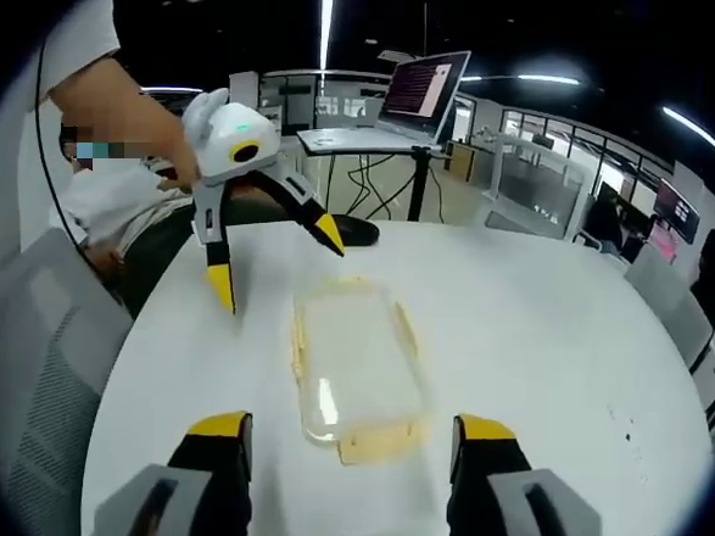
Input: Assess if point [456, 491] is at a larger distance from the camera than point [260, 384].
Output: no
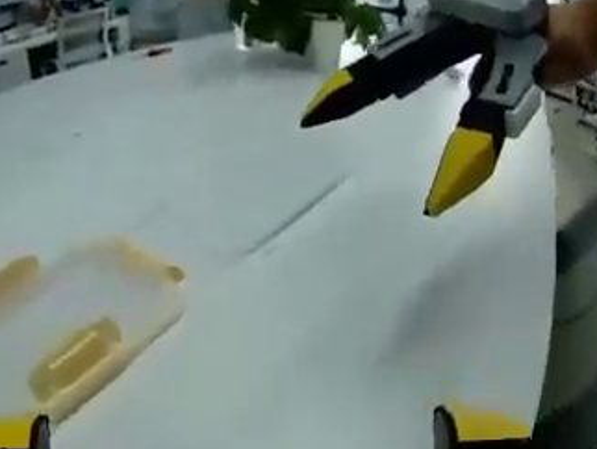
Input: Assess if point [486, 405] is at a larger distance from the camera than point [190, 229].
Output: no
